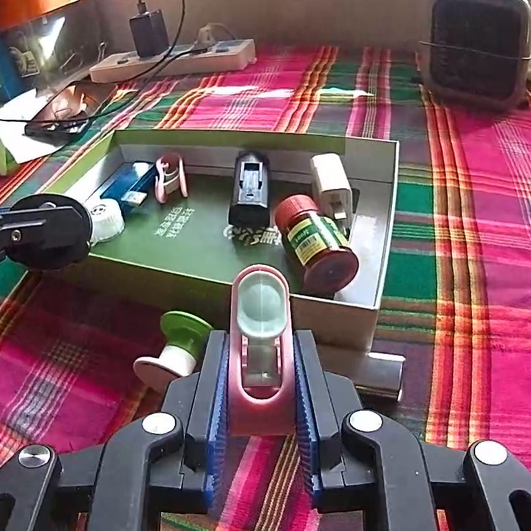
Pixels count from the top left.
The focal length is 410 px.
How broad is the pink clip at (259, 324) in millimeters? 18
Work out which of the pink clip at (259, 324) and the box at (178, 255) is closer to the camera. pink clip
